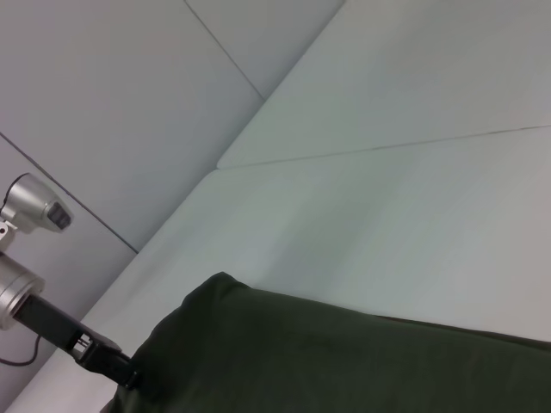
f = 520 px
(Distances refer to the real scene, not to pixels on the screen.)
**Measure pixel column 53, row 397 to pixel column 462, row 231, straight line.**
57.5 cm

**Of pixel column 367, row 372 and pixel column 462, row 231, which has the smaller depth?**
Pixel column 367, row 372

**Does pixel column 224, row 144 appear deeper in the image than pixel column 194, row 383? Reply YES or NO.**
YES

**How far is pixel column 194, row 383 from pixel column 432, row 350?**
23.8 cm

